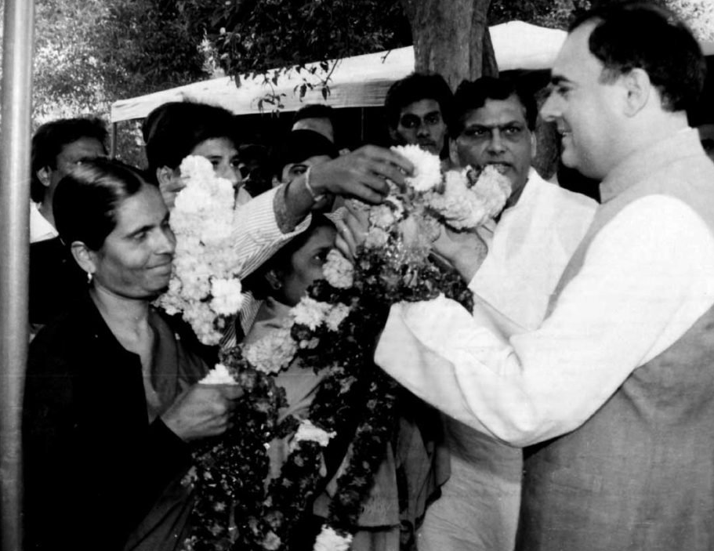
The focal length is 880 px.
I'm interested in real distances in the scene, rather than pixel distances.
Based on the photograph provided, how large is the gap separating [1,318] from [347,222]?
88 centimetres

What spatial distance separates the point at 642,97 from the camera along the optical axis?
6.35ft

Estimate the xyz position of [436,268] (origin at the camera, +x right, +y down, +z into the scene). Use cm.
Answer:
(20, -2, 223)

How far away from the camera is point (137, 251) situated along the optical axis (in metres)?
2.37

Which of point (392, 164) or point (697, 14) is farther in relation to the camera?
point (697, 14)

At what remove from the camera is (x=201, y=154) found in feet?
11.7

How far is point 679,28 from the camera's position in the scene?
79.0 inches

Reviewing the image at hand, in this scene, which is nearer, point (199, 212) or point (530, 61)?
point (199, 212)

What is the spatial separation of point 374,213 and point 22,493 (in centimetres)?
104

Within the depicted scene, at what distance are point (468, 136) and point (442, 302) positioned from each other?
143 cm

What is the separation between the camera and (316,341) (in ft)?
7.85

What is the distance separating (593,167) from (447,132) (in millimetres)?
2109

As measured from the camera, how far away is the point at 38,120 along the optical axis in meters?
8.64

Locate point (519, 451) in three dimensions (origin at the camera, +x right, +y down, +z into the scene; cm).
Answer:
(52, 57, 283)

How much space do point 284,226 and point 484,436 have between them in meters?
0.97

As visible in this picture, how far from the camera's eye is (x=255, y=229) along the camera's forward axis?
8.29ft

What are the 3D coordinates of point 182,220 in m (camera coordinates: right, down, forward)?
(-0.46, -0.14, 2.31)

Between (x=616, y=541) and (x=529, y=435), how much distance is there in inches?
13.5

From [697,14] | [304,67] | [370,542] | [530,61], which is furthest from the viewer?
[697,14]

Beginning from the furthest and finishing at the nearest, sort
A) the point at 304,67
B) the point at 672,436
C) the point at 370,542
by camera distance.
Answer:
the point at 304,67 > the point at 370,542 > the point at 672,436

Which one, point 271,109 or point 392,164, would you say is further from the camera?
point 271,109

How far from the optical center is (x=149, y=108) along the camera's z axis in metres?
13.6

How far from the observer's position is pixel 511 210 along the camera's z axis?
300 cm
